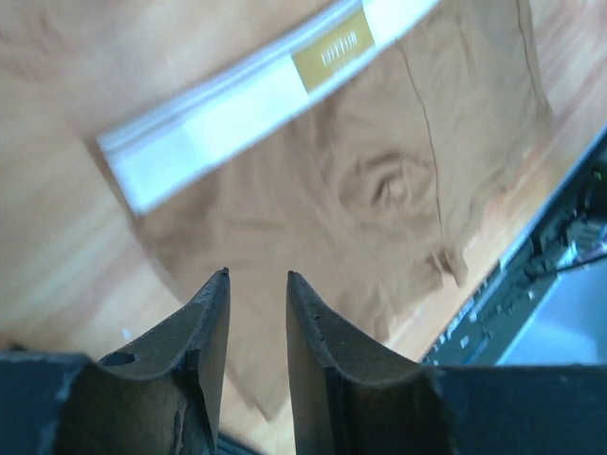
Prompt: What's the z-distance of the tan cloth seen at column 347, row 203 from the camera? Round it.
Response: 27 cm.

Prompt: Determine the left-right offset of the tan cloth from the fingertips. Round it.
Response: 6 cm to the right.

